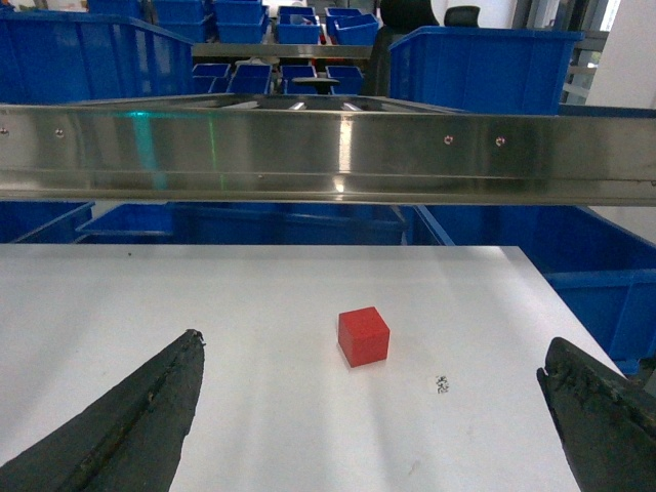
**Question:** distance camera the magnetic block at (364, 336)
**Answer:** 352 mm

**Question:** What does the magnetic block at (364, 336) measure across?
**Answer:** 51 mm

